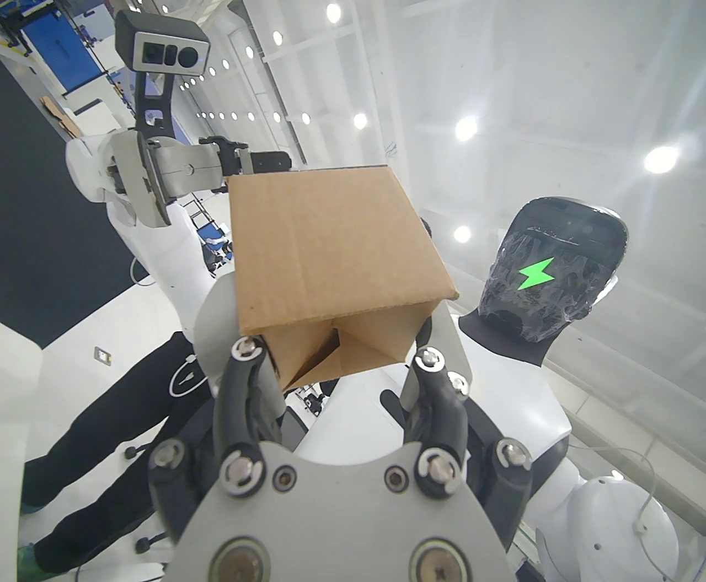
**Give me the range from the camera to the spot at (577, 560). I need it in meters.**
0.239 meters.

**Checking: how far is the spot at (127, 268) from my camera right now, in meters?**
0.912 meters.

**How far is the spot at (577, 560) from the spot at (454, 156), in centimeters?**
440.3 centimeters.

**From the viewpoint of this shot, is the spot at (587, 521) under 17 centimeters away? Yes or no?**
No.

